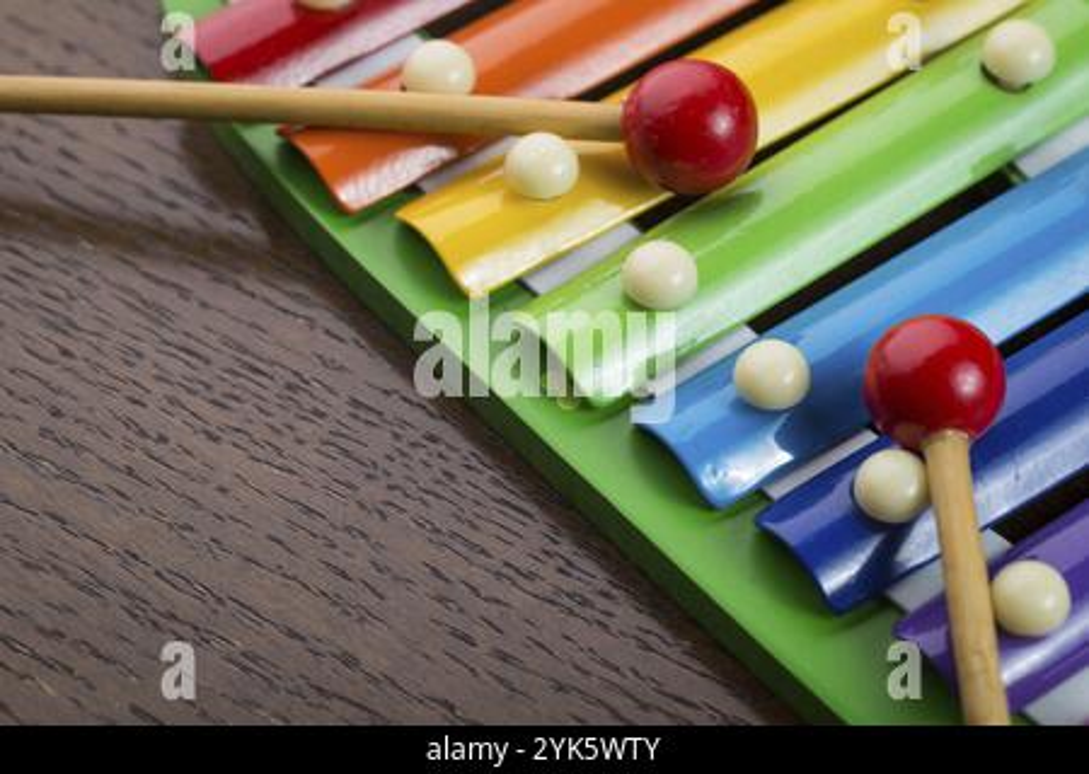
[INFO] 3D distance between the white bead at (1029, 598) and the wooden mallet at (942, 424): 2.8 cm.
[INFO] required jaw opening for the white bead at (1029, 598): 1.1 cm.
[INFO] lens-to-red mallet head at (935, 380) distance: 38.7 cm.
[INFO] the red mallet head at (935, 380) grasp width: 2.0 cm.
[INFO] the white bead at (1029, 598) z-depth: 37.8 cm.
